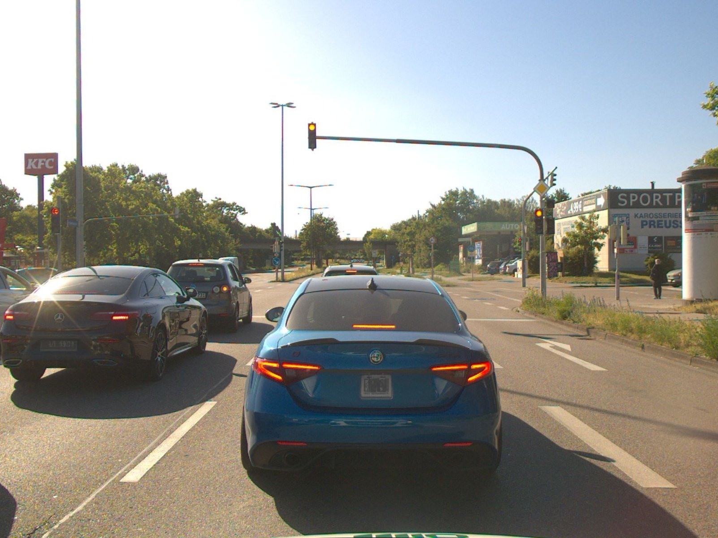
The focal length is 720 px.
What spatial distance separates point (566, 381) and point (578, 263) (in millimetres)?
46644

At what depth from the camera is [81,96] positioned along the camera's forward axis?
25677 millimetres

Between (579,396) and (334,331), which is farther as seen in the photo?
(579,396)

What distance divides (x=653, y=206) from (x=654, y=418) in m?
51.9

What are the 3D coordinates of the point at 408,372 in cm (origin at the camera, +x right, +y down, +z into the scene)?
(32, 64, 466)

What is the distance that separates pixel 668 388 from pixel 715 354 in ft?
8.44

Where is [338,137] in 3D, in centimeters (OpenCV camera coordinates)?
(-70, -427, 2467)

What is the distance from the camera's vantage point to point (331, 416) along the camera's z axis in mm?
4524

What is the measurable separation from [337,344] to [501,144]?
21.2m

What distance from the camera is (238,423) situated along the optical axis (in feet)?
22.9

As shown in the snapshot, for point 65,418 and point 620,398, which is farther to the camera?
point 620,398

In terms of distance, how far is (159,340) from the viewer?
29.8 feet

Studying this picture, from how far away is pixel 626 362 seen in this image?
12031mm

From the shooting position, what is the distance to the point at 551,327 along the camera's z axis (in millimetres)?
18415

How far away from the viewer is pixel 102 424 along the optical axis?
6.98m

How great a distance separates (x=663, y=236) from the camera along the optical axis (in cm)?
5523

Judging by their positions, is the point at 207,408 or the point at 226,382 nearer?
the point at 207,408

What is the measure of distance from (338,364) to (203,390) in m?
4.65

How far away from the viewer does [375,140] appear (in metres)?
24.6

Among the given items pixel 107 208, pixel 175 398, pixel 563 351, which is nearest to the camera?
pixel 175 398

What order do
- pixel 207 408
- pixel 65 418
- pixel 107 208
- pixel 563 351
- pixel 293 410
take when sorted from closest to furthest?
pixel 293 410 < pixel 65 418 < pixel 207 408 < pixel 563 351 < pixel 107 208

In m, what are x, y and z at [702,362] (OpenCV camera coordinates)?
(5.51, 1.43, 11.51)

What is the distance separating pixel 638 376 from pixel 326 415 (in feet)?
23.6
